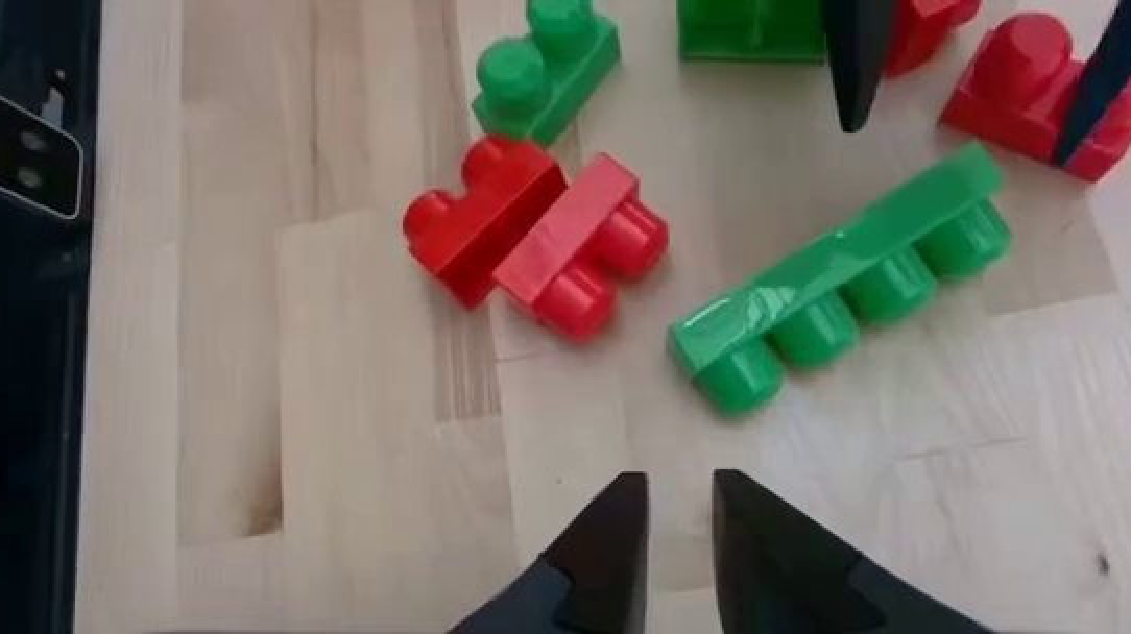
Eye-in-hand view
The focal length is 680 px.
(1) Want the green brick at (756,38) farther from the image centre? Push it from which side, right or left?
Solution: left
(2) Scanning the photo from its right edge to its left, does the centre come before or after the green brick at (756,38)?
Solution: after
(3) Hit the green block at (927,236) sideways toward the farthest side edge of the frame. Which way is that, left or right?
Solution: left
